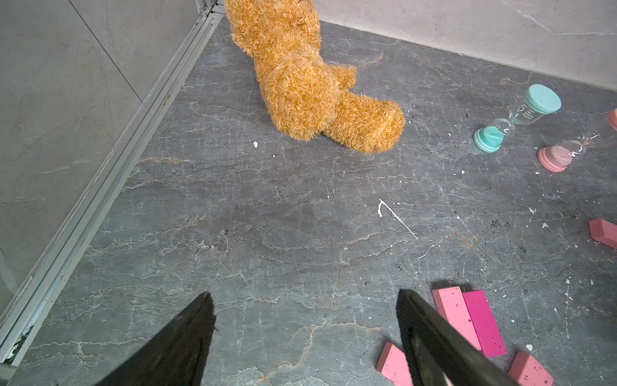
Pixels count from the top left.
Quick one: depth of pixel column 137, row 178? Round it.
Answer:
12 inches
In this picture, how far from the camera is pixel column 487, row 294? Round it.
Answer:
11 inches
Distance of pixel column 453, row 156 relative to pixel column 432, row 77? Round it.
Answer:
7 inches
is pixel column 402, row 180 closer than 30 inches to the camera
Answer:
Yes
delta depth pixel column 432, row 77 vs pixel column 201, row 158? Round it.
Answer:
4 inches
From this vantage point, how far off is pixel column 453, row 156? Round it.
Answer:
14 inches
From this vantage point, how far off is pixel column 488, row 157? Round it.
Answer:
14 inches
